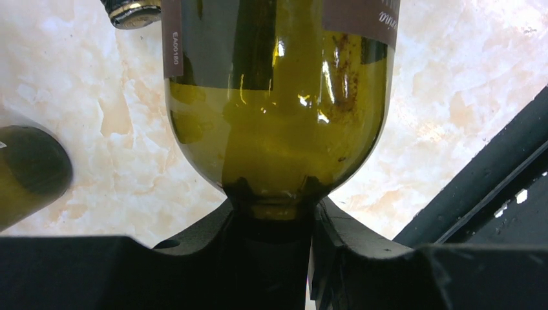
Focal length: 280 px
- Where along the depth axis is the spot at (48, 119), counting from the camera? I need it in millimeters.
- 237 millimeters, roughly.
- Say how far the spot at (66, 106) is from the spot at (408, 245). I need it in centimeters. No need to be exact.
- That's roughly 30 centimeters.
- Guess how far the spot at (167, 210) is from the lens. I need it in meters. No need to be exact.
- Around 0.25 meters.
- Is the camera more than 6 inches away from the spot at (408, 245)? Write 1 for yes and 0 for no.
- 1
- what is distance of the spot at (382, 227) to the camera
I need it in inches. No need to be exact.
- Roughly 9 inches from the viewpoint.
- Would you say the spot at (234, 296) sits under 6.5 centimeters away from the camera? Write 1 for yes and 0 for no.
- 0
